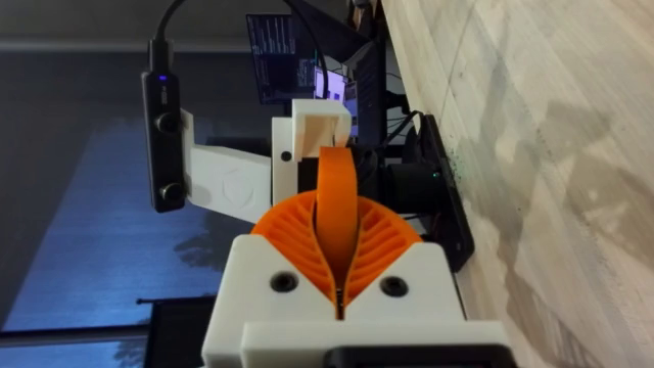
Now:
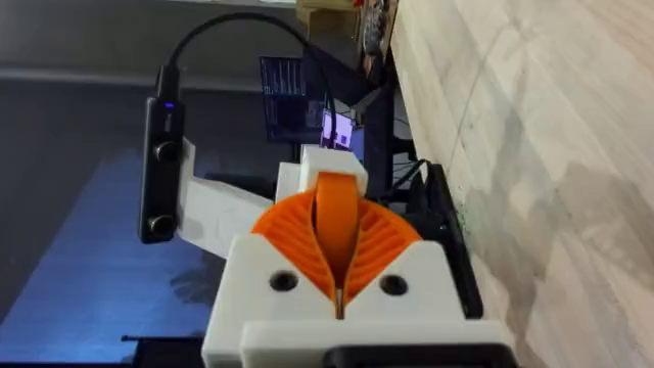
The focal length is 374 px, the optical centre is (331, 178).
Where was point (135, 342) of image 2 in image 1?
[150, 305]
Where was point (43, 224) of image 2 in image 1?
[44, 198]
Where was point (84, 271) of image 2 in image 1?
[91, 241]
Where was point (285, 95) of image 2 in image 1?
[275, 54]
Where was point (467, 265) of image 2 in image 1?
[459, 207]
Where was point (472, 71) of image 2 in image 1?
[461, 19]
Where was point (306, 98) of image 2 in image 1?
[296, 56]
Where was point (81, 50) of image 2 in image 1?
[59, 17]
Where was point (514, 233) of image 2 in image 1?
[501, 174]
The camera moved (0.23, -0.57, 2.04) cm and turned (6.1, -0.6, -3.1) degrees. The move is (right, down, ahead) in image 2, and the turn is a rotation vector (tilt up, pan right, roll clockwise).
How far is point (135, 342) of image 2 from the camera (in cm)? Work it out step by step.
Match in image 1: (150, 305)
Lens distortion: small
With the camera's turn undone = (150, 305) rotated by (-6.1, 0.6, 3.1) degrees = (139, 340)
Shift in x = 139 − 135 = 4 px, too small to triangulate
Depth ≈ 193.0 cm
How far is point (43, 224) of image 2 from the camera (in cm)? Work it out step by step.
Match in image 1: (44, 198)
Lens distortion: small
With the camera's turn undone = (44, 198) rotated by (-6.1, 0.6, 3.1) degrees = (46, 222)
Shift in x = 46 − 43 = 3 px, too small to triangulate
Depth ≈ 227.5 cm
